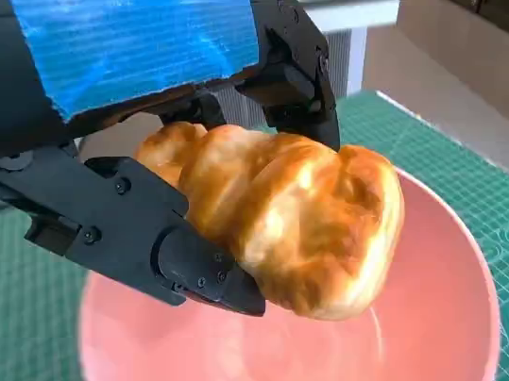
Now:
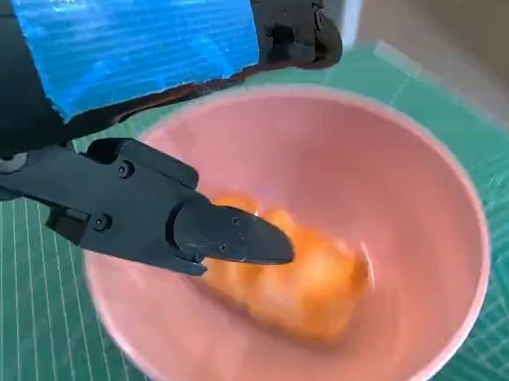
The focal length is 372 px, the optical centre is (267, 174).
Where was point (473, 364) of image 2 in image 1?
out of view
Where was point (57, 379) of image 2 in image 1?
out of view
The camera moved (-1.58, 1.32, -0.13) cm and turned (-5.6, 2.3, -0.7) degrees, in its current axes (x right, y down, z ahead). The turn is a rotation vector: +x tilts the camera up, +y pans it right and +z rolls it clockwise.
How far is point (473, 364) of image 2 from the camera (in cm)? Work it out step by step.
Match in image 1: out of view, so can't triangulate
Depth ≈ 22.6 cm
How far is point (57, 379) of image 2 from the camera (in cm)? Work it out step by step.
Match in image 1: out of view, so can't triangulate
Depth ≈ 22.5 cm
